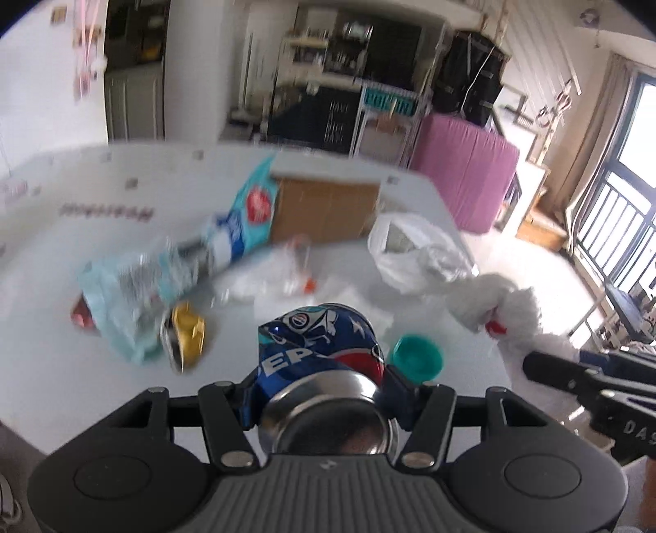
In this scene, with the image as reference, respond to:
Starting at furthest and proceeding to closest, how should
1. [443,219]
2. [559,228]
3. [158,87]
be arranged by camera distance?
[559,228]
[158,87]
[443,219]

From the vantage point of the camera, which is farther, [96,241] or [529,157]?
[529,157]

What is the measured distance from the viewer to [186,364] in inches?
9.31

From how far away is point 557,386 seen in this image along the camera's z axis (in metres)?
0.139

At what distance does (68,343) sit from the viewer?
0.222 metres

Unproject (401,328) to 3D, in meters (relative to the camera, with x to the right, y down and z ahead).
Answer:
(0.077, 0.030, 0.313)

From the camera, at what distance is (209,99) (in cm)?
172.1

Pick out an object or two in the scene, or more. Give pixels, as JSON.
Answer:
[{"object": "crushed Pepsi can", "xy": [315, 344]}]

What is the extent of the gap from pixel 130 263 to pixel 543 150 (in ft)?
8.774

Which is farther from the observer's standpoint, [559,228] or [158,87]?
[559,228]

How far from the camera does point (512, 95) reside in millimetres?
1497

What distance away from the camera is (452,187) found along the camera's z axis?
6.197ft

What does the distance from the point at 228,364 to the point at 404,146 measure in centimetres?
212.4

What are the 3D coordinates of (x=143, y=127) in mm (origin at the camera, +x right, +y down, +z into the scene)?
(-1495, -1390, 1847)

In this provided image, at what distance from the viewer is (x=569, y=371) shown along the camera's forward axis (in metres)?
0.132

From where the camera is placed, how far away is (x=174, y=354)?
22.9cm

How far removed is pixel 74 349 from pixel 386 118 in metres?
2.121

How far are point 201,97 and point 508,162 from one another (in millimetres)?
2229
